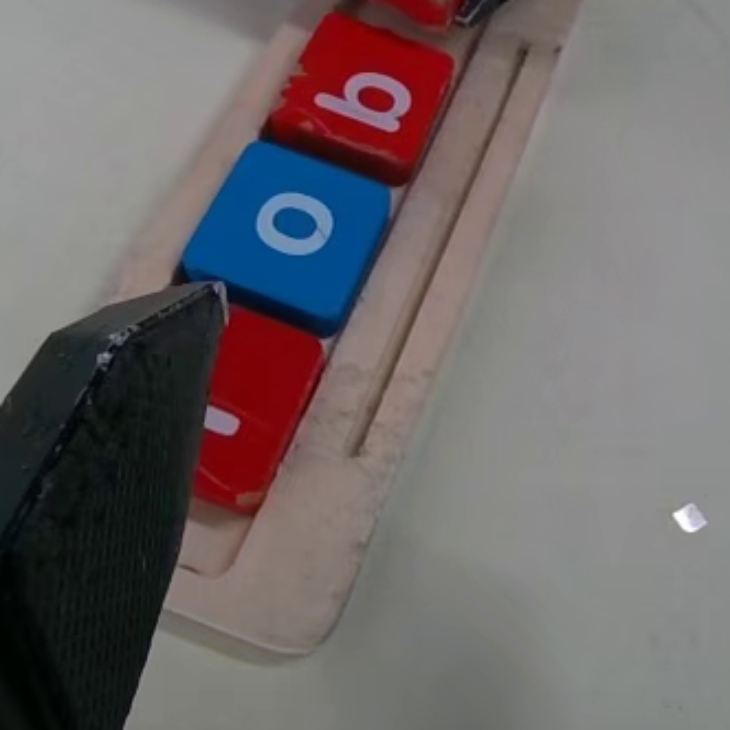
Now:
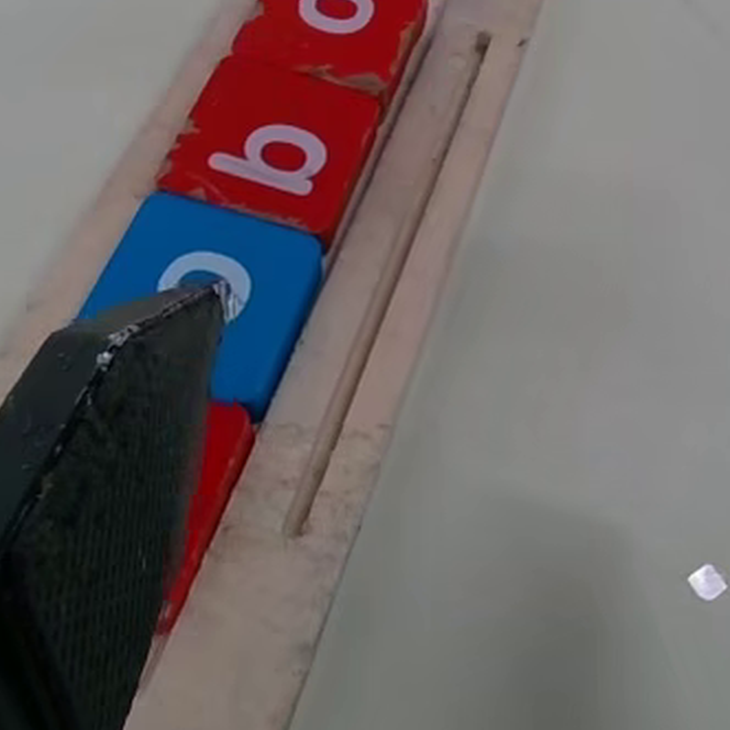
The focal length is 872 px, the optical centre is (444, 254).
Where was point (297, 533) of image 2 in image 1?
[355, 454]
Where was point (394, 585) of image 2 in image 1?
[432, 501]
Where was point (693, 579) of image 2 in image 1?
[678, 515]
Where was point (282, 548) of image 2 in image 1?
[342, 465]
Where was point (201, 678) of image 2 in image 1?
[275, 562]
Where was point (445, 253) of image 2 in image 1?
[484, 231]
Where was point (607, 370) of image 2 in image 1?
[617, 337]
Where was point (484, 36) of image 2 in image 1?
[525, 43]
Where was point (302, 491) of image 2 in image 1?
[358, 422]
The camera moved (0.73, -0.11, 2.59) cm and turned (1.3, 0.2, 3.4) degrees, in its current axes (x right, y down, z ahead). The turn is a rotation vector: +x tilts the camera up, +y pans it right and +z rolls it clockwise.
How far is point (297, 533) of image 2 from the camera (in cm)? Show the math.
In image 1: (355, 454)
Lens distortion: small
Corrected for the turn = (355, 454) rotated by (-1.3, -0.2, -3.4) degrees = (364, 480)
Parallax in x = 364 - 297 = 67 px
Pixels from centre = 364 - 444 = -80 px
Depth = (focal length * move right - pixels from centre * move ahead) / parallax = (872 * 0.73 - (-80) * 2.59) / 67 = (636.56 - (-207.2)) / 67 = 843.76 / 67 = 12.6 cm
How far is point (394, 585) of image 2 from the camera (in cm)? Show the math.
In image 1: (432, 501)
Lens distortion: small
Corrected for the turn = (432, 501) rotated by (-1.3, -0.2, -3.4) degrees = (444, 523)
Parallax in y = 523 - 585 = -62 px
Pixels from centre = 523 - 254 = 269 px
Depth = (focal length * move down - pixels from centre * move ahead) / parallax = (872 * (-0.11) - 269 * 2.59) / (-62) = (-95.92 - 696.71) / (-62) = -792.63 / (-62) = 12.8 cm
